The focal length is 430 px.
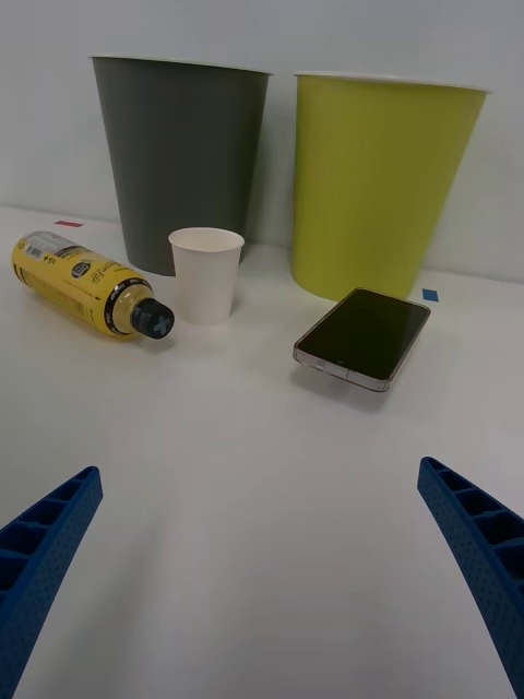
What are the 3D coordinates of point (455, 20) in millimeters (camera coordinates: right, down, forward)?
(223, -377, 485)

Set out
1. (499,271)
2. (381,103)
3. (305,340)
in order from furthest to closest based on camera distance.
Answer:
(499,271), (381,103), (305,340)

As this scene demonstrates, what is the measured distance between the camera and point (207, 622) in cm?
19.5

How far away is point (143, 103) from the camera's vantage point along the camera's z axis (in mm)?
427

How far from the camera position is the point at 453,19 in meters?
0.484

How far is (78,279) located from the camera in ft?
1.254

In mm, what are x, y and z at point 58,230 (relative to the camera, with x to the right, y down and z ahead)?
(-314, -185, 661)

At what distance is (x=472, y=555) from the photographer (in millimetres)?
106

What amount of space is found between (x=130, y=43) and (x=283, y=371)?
0.511 metres

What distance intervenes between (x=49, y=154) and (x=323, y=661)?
76.7cm

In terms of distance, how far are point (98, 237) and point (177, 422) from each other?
44.4cm

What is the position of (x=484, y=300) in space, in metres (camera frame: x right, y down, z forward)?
(0.292, -0.065, 0.556)

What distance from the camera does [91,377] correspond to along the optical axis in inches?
13.62

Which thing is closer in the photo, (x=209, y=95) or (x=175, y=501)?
(x=175, y=501)

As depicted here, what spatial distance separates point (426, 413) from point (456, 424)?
24 mm

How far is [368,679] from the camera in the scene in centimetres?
18.0

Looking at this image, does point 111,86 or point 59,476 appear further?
point 111,86

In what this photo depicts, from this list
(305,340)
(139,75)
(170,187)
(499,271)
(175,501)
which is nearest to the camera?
(175,501)

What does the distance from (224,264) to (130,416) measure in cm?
16.8

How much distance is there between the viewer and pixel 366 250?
47.4 cm

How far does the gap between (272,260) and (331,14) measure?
0.302m

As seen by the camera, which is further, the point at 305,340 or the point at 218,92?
the point at 218,92

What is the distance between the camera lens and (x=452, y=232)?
613 mm
